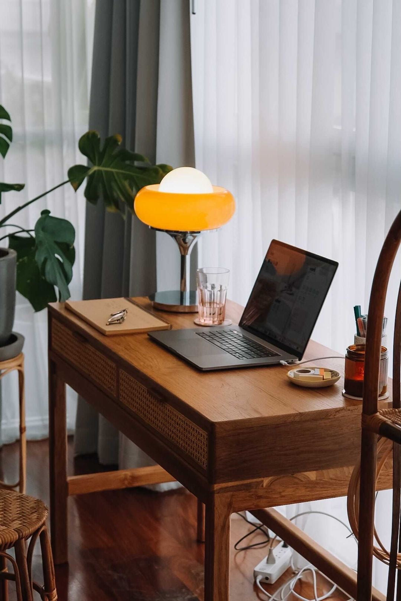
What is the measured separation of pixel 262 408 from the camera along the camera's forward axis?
1.48m

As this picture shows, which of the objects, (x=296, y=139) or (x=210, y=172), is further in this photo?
(x=210, y=172)

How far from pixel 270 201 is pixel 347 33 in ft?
1.97

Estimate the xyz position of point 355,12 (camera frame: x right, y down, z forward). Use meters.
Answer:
(0.38, -0.71, 2.00)

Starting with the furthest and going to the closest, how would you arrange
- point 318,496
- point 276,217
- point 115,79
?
point 115,79 > point 276,217 > point 318,496

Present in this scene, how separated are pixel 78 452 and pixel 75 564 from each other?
2.77 ft

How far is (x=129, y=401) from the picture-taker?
1.81 m

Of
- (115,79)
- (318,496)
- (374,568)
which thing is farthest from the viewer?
(115,79)

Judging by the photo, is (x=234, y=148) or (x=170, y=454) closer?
(x=170, y=454)

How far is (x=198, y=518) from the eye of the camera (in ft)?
8.20

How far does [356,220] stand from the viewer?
6.84 feet

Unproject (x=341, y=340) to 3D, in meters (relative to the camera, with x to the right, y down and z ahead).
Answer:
(0.38, 0.11, 2.22)

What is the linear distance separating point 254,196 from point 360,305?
0.62 meters

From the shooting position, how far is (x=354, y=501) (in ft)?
4.23

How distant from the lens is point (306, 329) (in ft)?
5.80

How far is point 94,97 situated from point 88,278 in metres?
0.68

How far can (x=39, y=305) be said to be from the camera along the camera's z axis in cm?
272

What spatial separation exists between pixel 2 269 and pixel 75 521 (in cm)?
86

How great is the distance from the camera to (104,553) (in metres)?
2.45

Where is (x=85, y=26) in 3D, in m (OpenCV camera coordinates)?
(-0.44, -1.06, 3.15)

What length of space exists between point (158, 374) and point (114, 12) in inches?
67.1

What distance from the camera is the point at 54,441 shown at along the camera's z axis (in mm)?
2377

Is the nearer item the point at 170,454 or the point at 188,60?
the point at 170,454
